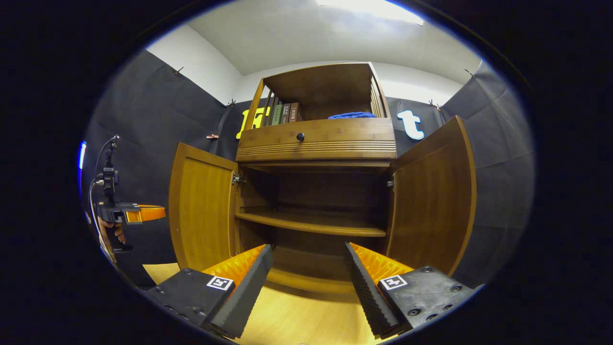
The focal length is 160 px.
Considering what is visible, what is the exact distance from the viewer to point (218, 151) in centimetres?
111.3

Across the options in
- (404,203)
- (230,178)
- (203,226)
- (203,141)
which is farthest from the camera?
(203,141)

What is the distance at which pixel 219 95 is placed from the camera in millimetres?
1465

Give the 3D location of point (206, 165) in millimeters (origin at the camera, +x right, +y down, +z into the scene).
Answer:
(-314, -37, 404)

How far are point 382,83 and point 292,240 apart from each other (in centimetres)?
188.9

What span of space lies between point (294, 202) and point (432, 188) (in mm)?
726

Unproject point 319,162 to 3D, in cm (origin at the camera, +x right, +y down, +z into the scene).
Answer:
(3.5, -4.5, 45.7)

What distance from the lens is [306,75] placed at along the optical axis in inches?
26.64

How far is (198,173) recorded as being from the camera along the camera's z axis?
374 mm

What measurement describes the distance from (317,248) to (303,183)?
0.43 m

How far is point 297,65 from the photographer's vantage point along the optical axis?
5.387ft

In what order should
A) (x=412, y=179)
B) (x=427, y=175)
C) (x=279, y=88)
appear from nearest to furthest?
(x=427, y=175)
(x=412, y=179)
(x=279, y=88)

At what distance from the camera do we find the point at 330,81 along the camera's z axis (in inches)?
27.80

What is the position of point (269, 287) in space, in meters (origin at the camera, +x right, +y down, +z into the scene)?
(-0.165, 0.554, 0.494)

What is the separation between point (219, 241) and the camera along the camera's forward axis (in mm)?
437

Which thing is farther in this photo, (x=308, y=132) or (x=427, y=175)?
(x=308, y=132)

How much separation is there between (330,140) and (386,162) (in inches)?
7.08

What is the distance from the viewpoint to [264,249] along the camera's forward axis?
134 millimetres

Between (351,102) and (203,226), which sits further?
(351,102)

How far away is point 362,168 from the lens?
18.41 inches

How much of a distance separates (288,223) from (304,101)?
855mm

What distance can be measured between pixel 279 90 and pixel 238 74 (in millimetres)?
1748
